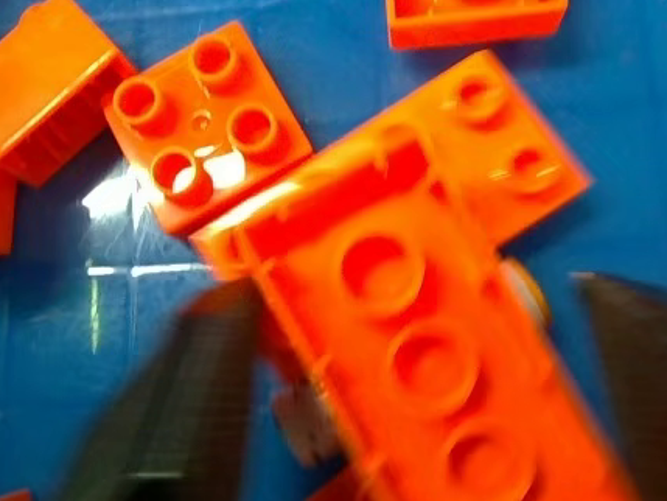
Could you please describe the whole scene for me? Several bright orange toy building bricks lie scattered and overlapping on a shiny blue surface. Two dark gripper fingers reach in from the lower part of the view, on either side of a large brick. The image is somewhat blurry, and light glares off the surface on the left.
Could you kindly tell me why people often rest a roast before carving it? Resting lets the juices settle back into the meat, so it stays moist when carved.
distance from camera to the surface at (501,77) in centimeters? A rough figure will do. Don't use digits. eleven centimetres
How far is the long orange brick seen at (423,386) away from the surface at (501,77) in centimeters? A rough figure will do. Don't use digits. six centimetres
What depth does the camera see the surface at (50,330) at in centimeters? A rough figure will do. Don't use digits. twelve centimetres
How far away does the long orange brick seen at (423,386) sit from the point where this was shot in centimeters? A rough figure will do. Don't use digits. nine centimetres
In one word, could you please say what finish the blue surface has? Glossy
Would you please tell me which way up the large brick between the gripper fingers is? It is upside down, with its hollow underside showing.
